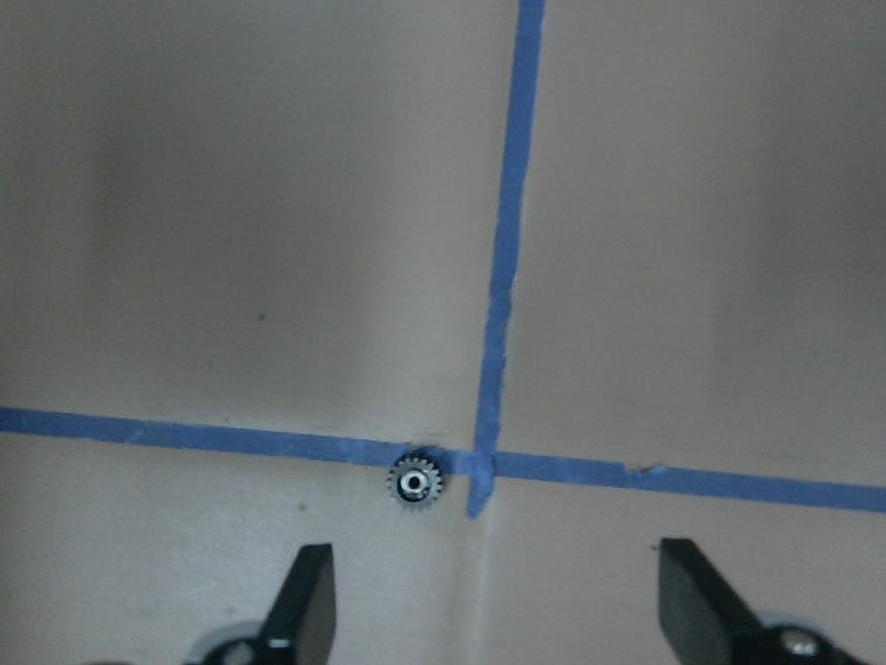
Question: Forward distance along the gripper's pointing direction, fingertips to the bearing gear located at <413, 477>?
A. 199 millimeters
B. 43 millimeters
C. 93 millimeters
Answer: C

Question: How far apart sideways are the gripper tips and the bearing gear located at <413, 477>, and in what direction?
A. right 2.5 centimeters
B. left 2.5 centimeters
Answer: B

